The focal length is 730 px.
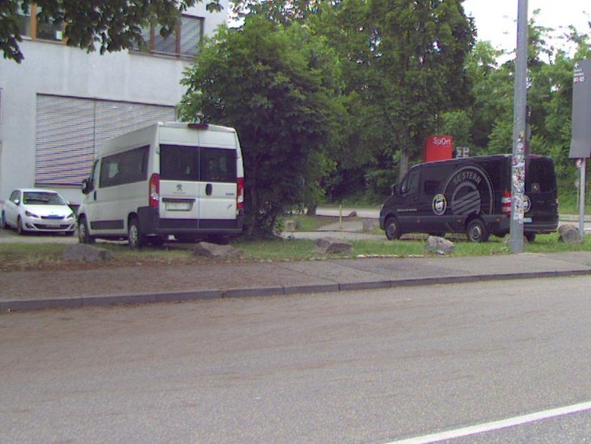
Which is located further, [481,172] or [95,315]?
[481,172]

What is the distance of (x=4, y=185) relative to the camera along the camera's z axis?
2762 centimetres

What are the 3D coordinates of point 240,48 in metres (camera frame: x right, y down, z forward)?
(-1.29, -3.91, 17.16)

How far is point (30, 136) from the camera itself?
28.1 metres

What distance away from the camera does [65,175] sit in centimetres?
2893

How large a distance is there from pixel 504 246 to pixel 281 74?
646cm

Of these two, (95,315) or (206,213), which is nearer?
(95,315)

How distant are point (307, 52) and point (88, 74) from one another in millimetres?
13812

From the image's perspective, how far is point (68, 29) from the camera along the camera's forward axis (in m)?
14.9

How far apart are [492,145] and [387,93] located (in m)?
35.3

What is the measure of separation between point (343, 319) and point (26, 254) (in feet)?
20.3

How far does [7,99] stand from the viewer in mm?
27504

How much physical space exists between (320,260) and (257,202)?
5.65m

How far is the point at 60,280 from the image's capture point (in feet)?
33.2

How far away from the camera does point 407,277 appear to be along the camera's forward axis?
1226 centimetres

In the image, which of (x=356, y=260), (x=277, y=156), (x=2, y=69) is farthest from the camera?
(x=2, y=69)

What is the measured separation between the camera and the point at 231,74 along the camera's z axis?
17741 millimetres

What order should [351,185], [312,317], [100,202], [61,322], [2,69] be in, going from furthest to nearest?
1. [351,185]
2. [2,69]
3. [100,202]
4. [312,317]
5. [61,322]

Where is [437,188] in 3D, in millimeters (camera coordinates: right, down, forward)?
(4022, -909, 20758)

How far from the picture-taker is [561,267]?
14.3m

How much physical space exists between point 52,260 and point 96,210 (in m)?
4.71

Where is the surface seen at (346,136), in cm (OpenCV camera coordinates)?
(260, -417, 3694)

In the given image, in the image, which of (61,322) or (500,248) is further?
(500,248)
